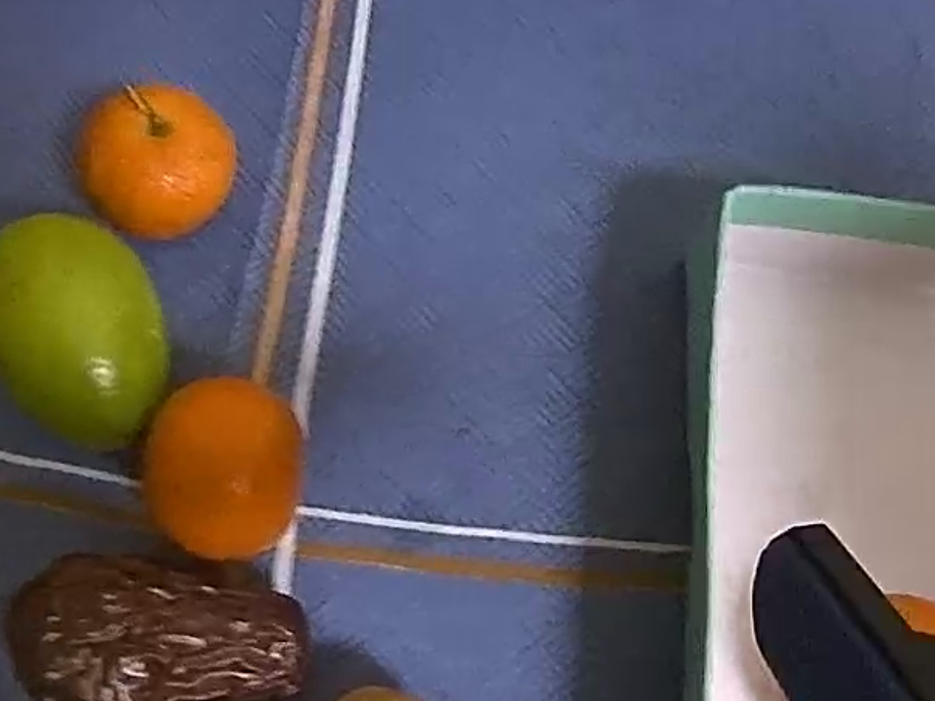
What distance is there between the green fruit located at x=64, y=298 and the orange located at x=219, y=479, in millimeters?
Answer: 47 millimeters
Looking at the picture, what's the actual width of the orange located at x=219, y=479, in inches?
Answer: 1.2 inches
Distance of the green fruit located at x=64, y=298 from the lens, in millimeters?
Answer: 180 millimeters
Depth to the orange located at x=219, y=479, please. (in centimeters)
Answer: 16.8 centimeters
